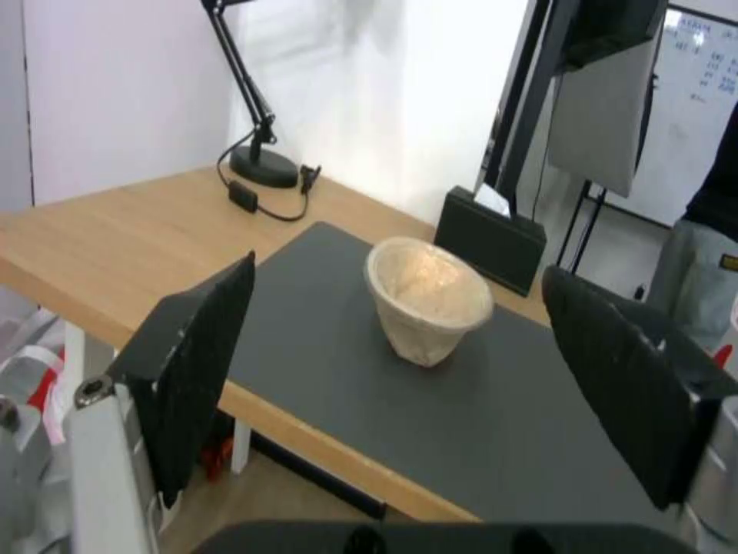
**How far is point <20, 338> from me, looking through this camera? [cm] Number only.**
86.5

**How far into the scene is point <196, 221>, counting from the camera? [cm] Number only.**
55.6

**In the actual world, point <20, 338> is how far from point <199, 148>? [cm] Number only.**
53.9

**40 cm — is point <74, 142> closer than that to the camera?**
Nope.

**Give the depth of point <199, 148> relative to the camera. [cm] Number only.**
103.6

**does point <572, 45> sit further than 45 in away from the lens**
Nope.

